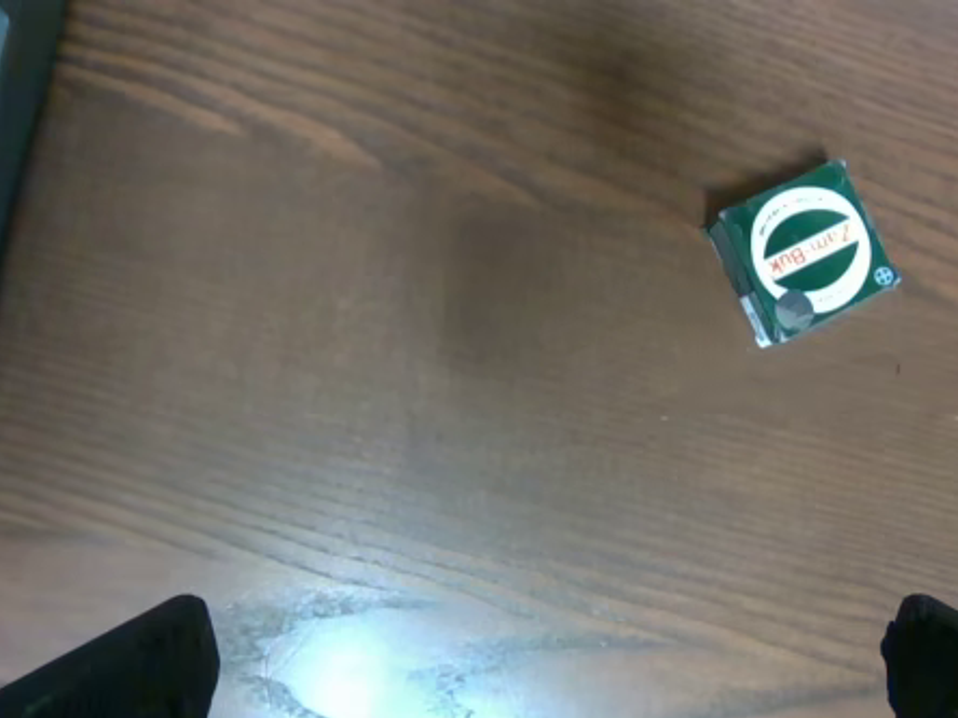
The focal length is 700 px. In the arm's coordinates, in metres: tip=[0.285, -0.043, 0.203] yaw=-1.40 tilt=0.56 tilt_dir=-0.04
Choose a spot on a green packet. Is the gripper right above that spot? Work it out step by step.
Green packet: at (805, 261)
Where the gripper would land: (477, 510)
Gap right in the image ≈ 0.139 m
Gap up in the image ≈ 0.110 m
Image right, in the arm's axes = (cos(yaw), sin(yaw)) = (cos(-1.40), sin(-1.40)) = (0.170, -0.985)
Image up, in the arm's axes = (-sin(yaw), cos(yaw)) = (0.985, 0.170)
Move = gap right × image right + gap up × image up = 0.139 × (0.170, -0.985) + 0.110 × (0.985, 0.170) = (0.132, -0.118) m
Target = tip + move = (0.285, -0.043) + (0.132, -0.118) = (0.417, -0.161) m
Distance to move = √(0.132² + (-0.118)²) = 0.177 m
Lined up (within 0.02 m)? 0.177 ≥ 0.02, so no
